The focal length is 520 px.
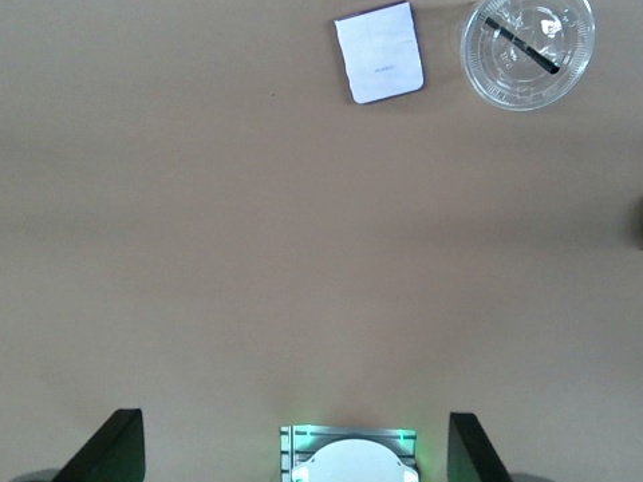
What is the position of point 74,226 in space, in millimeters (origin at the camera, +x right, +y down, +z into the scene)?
(-294, -17, 623)

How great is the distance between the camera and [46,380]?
728 millimetres

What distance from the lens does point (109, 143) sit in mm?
578

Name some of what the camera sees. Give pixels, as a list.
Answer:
- clear cup [528,40]

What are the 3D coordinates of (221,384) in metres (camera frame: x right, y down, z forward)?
(-0.137, 0.198, 0.717)

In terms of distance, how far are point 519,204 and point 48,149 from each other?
53.4 centimetres

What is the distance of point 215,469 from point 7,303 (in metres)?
0.378

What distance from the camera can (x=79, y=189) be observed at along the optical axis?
1.977ft

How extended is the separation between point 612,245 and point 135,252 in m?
0.571

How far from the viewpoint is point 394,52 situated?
0.511 m

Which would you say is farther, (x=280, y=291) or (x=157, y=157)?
(x=280, y=291)

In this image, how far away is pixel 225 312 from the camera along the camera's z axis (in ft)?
2.183

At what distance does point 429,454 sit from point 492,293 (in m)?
0.280

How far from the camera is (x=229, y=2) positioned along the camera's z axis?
0.510 metres

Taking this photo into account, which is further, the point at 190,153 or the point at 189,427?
the point at 189,427

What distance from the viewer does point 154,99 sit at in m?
0.554

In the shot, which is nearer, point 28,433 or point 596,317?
point 596,317

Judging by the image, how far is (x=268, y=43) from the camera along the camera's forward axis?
1.723 feet
